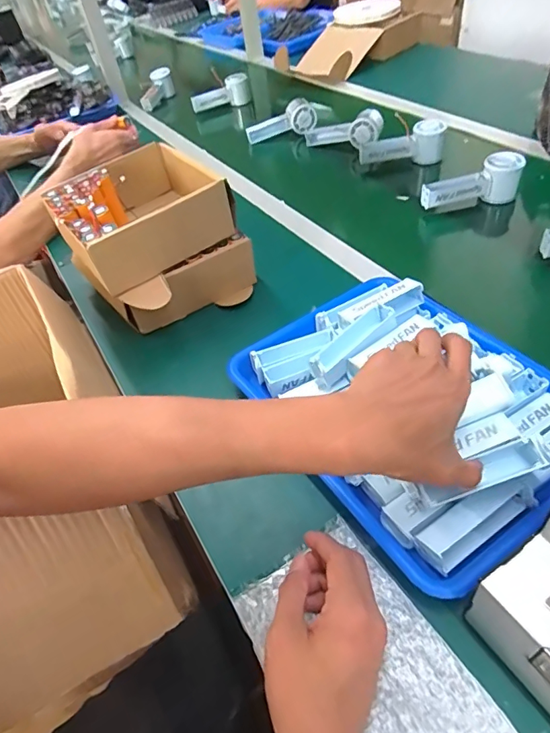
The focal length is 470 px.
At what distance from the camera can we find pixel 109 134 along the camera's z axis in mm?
918

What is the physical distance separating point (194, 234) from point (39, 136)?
0.70m

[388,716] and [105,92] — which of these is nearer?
[388,716]

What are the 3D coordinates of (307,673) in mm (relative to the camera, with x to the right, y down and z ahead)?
(20, 190, 285)

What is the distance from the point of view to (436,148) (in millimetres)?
856

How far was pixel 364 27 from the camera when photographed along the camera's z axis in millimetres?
1267

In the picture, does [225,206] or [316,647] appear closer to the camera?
[316,647]

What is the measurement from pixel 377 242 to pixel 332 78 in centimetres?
50.7

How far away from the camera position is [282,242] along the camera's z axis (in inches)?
31.19

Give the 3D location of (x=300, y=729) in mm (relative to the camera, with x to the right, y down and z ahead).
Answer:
(15, 217, 273)

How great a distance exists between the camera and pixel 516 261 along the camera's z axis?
2.684 feet

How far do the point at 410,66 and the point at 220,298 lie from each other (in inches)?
42.25

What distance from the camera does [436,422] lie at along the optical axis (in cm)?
32.4

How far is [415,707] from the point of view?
1.041 feet

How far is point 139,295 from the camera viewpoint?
58.3cm

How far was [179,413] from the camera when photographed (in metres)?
0.30

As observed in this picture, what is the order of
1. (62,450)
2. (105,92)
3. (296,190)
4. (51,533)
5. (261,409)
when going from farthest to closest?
(105,92) > (296,190) > (51,533) > (261,409) > (62,450)

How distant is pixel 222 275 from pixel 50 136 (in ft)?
2.20

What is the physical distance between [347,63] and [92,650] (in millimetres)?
1301

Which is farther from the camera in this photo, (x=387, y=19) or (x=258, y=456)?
(x=387, y=19)

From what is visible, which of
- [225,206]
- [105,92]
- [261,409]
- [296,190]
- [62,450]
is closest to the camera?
[62,450]

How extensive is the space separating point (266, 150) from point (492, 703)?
108.5 cm

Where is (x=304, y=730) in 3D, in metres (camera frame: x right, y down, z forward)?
(0.018, 0.217, 0.273)
